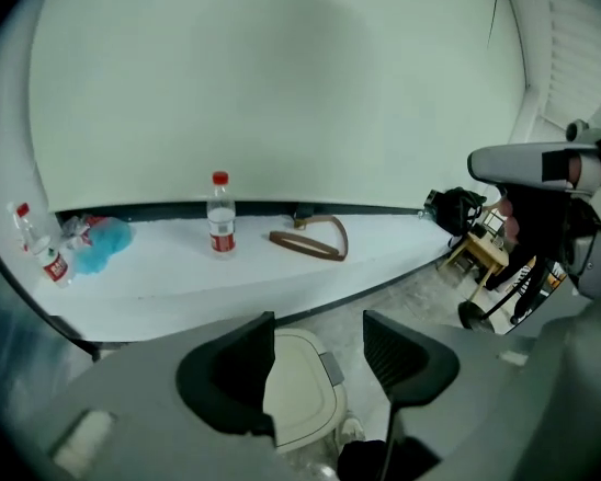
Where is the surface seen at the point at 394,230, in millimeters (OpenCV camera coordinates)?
(500, -51, 800)

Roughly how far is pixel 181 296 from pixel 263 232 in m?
0.32

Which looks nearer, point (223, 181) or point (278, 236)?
point (223, 181)

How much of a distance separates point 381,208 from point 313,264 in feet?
2.03

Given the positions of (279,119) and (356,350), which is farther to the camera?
(356,350)

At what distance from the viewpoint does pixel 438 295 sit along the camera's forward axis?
101.3cm

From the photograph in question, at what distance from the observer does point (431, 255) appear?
1.05 meters

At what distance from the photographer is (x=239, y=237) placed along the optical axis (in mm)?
521

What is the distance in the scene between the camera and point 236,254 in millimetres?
467

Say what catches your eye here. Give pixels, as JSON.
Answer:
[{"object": "bin", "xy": [297, 389]}]

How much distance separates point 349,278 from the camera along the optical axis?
62.5 cm

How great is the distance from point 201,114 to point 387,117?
565 mm

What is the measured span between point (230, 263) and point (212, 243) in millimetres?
74

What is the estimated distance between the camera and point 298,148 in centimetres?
43.1

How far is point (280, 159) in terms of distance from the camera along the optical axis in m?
0.43

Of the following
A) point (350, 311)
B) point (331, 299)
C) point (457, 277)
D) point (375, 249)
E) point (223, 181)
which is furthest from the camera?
point (457, 277)

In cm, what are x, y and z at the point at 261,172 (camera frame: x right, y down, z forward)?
(-11.2, -19.1, 44.1)

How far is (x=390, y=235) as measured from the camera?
2.475 ft
